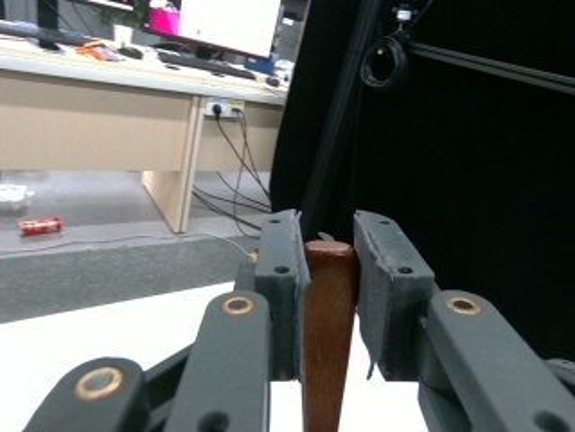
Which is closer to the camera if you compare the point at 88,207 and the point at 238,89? the point at 238,89
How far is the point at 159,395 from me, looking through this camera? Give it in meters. Close to 0.06 metres.
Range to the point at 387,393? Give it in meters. I'd estimate 0.45 metres.
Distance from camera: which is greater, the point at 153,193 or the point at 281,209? My answer is the point at 153,193.
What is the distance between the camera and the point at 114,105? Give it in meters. That's 1.45 metres.
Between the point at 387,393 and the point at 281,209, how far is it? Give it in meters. Straight line: 1.37 metres.
